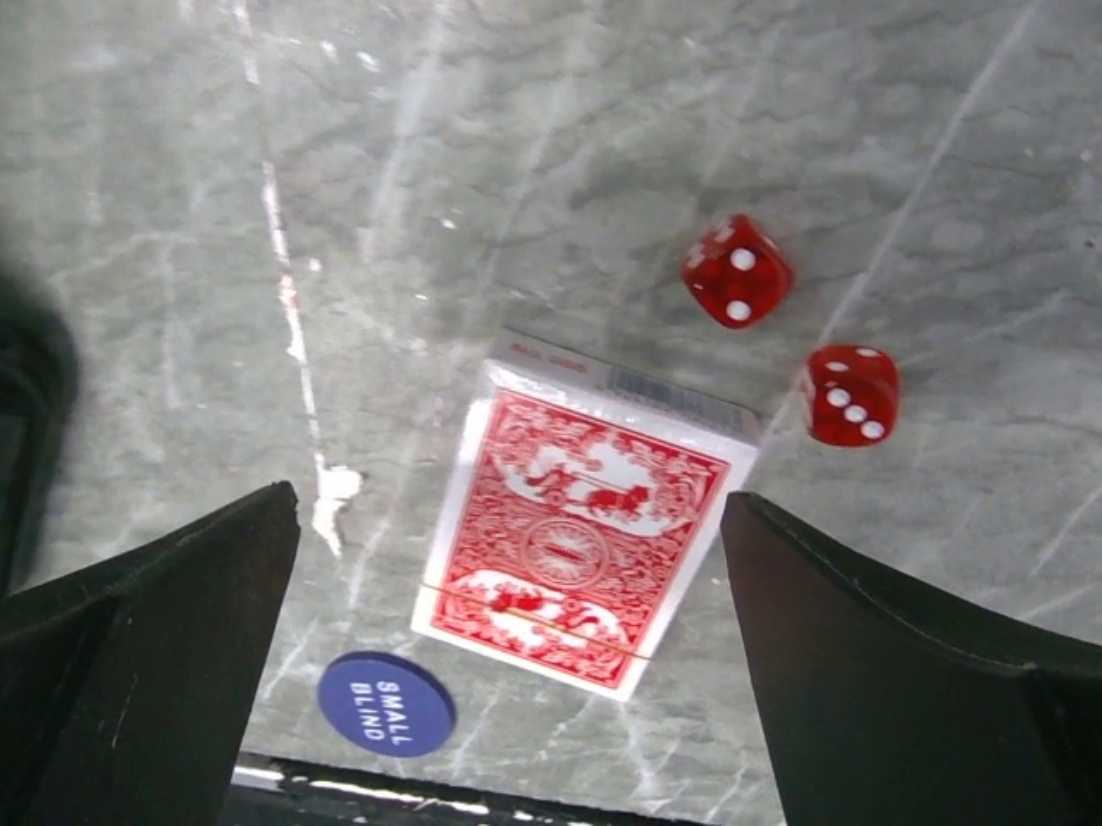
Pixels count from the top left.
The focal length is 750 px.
Q: width check, the red-backed card deck vs 0.1 m: is it wider
A. No B. Yes
A: A
Q: I need the width of the dice at (x=737, y=274).
A. 0.030 m B. 0.018 m
A: B
